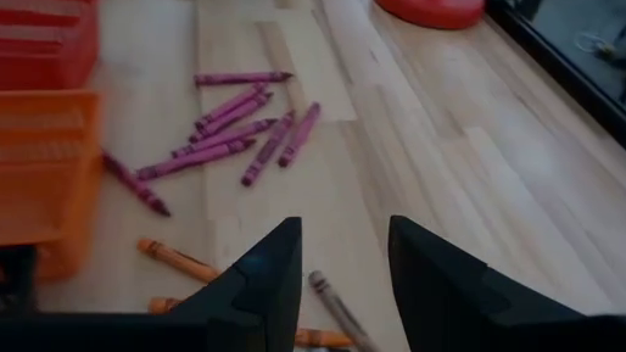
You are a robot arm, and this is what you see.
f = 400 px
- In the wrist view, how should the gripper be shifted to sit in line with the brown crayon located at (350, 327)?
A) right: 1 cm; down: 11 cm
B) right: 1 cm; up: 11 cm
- A
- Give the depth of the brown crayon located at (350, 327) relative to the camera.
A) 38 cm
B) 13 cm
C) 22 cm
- C
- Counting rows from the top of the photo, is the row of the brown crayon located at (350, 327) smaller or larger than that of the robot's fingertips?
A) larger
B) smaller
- A
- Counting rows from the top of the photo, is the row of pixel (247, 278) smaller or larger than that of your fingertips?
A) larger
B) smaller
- A
